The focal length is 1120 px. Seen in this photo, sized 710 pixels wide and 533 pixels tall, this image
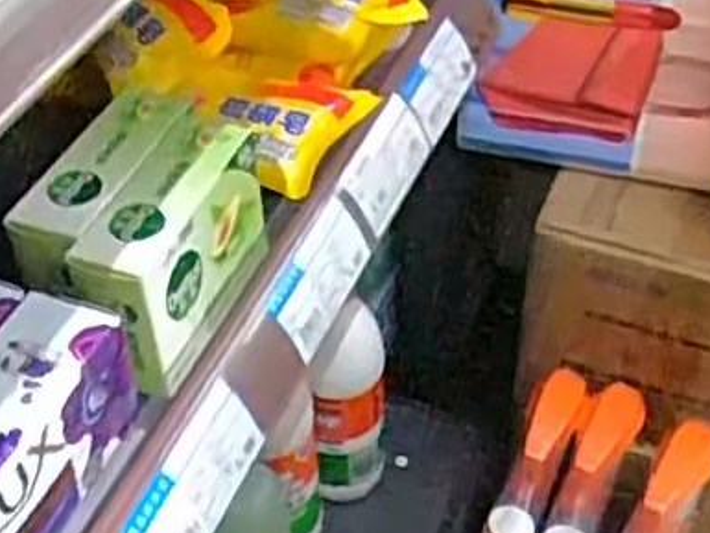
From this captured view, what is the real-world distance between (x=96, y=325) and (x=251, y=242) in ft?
0.384

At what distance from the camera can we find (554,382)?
80.4 cm

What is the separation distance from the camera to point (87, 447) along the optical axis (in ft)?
1.214

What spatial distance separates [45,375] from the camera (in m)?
0.354

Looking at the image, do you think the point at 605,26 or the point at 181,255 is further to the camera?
the point at 605,26

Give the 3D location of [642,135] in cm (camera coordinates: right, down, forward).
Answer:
(19.5, -8.9, 76.8)

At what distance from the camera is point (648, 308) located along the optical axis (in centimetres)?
78.2

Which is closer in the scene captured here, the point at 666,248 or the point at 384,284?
the point at 666,248

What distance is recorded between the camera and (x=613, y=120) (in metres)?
0.796

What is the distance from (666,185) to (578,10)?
14.3 centimetres

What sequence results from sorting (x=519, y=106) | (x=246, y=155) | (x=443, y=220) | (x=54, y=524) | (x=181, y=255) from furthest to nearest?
1. (x=443, y=220)
2. (x=519, y=106)
3. (x=246, y=155)
4. (x=181, y=255)
5. (x=54, y=524)

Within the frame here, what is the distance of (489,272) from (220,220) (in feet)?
1.652

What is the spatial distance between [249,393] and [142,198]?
383 mm

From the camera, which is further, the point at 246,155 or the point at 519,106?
the point at 519,106

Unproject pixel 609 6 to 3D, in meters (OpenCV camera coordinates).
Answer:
(0.170, -0.173, 0.757)

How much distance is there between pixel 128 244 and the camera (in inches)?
15.66

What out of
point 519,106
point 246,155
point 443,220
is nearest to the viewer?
point 246,155

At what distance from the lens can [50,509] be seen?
0.367 metres

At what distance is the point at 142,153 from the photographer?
1.451ft

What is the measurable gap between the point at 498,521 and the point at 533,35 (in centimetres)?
33.1

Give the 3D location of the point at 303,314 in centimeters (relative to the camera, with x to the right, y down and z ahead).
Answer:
(-2.3, 2.2, 50.3)

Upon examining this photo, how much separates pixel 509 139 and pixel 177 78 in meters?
0.353

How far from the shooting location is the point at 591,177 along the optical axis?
0.825 metres
